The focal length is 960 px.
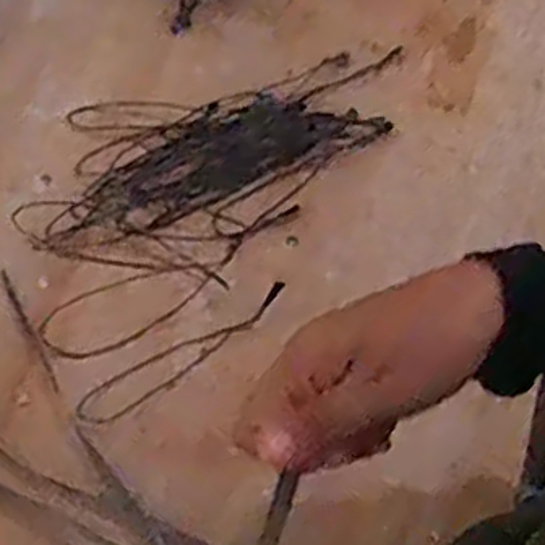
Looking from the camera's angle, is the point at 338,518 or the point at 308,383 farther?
the point at 338,518

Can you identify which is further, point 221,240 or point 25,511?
point 221,240

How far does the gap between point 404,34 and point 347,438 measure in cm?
39.3

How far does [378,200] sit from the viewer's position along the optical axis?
2.056 feet

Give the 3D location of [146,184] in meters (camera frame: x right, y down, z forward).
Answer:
(-0.080, -0.057, 0.624)

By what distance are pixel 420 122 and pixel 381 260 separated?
102 millimetres

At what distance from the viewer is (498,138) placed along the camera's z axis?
637 millimetres

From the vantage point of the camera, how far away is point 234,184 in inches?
24.67

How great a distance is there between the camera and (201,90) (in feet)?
2.130

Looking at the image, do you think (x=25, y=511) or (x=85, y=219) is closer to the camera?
(x=25, y=511)

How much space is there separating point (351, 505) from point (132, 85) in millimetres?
315

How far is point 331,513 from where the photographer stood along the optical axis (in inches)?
21.87

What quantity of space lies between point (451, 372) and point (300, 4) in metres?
0.390

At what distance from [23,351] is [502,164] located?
0.328 metres

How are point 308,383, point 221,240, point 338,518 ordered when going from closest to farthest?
1. point 308,383
2. point 338,518
3. point 221,240

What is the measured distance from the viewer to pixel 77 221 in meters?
0.616

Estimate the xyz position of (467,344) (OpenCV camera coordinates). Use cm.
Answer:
(7.5, 2.8, 36.5)

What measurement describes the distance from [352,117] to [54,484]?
29.5 cm

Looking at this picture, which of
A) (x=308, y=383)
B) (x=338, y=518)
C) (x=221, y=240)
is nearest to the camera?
(x=308, y=383)

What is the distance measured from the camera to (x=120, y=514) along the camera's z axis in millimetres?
554

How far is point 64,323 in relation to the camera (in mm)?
602

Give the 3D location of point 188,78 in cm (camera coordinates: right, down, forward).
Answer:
(-5.6, -13.2, 65.6)

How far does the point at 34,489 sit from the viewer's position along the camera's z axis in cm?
56.2
